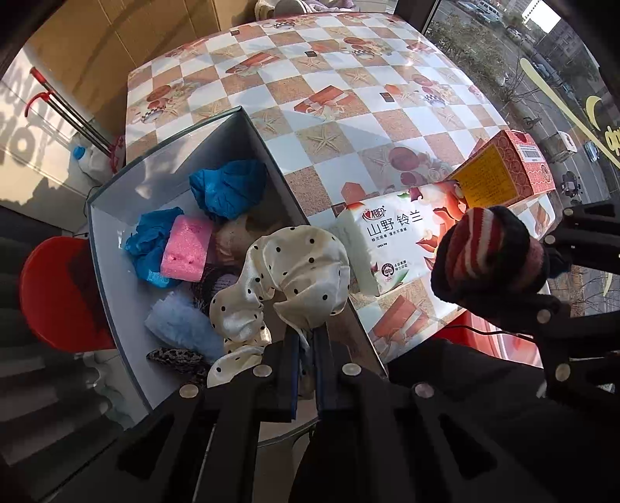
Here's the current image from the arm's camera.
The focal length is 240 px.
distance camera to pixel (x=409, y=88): 32.9 cm.
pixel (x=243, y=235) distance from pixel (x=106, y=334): 59.2 cm.
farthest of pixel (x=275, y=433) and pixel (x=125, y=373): Pixel (x=125, y=373).
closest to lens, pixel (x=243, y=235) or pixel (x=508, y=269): Pixel (x=508, y=269).
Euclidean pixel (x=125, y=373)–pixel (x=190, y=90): 108.1 cm.
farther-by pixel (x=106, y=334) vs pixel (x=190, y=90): 16.4 cm.
